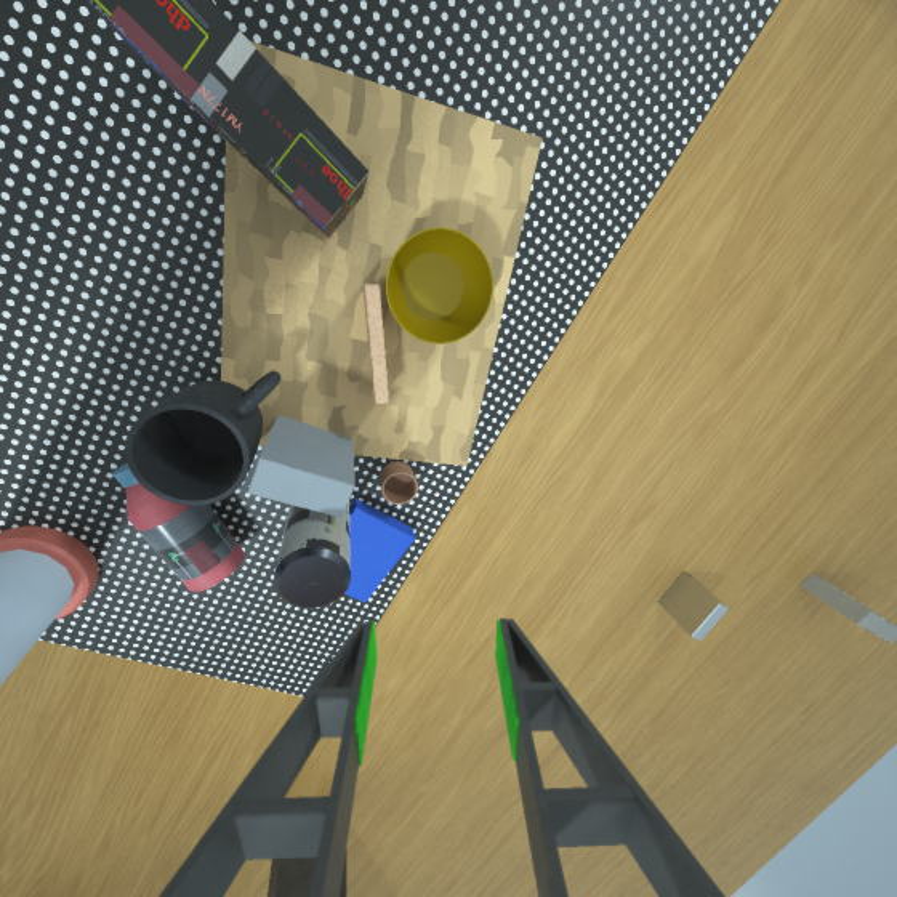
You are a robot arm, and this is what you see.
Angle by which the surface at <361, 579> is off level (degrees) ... 0
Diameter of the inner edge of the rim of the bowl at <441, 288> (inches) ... 3
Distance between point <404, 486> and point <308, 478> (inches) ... 6
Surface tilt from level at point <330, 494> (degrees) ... 0
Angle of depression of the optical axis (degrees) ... 64
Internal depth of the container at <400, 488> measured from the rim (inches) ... 1
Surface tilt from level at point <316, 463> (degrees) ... 90
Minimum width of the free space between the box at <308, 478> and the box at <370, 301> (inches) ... 2
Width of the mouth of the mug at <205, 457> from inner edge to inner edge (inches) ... 3
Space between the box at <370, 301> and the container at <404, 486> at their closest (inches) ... 3
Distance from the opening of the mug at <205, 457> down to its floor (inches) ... 3
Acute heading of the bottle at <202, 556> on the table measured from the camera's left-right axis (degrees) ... 69
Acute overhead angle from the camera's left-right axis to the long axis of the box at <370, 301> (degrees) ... 89
